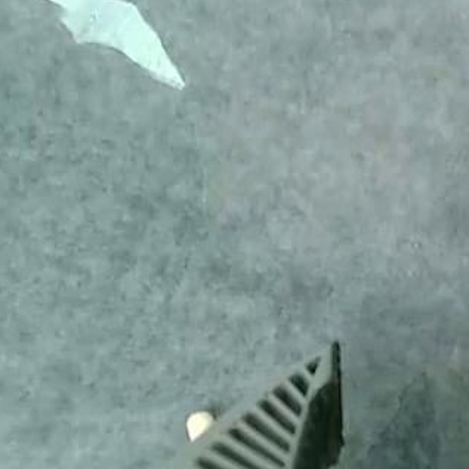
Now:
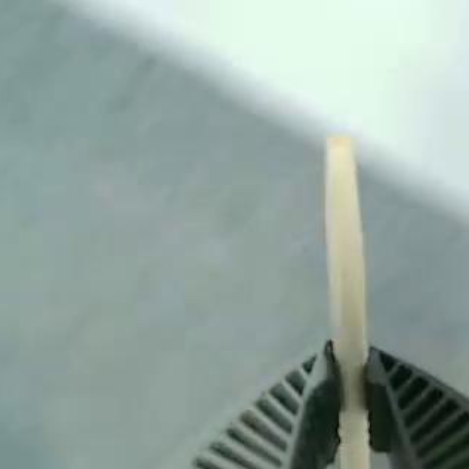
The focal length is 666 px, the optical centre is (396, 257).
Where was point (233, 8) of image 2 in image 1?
out of view
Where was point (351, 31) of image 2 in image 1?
out of view
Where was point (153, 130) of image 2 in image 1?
out of view
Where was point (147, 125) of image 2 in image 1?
out of view
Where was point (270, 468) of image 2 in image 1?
on the gripper
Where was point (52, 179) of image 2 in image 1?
out of view
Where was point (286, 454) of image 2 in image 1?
on the gripper
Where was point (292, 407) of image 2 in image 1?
on the gripper
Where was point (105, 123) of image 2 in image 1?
out of view
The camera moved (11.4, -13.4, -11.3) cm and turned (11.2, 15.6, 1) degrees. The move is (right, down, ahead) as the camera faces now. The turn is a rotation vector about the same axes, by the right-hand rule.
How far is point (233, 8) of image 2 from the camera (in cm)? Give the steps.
Same point in image 1: out of view, so can't triangulate
Estimated depth ≈ 40.4 cm
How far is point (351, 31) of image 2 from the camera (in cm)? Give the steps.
Same point in image 1: out of view, so can't triangulate
Estimated depth ≈ 39.5 cm
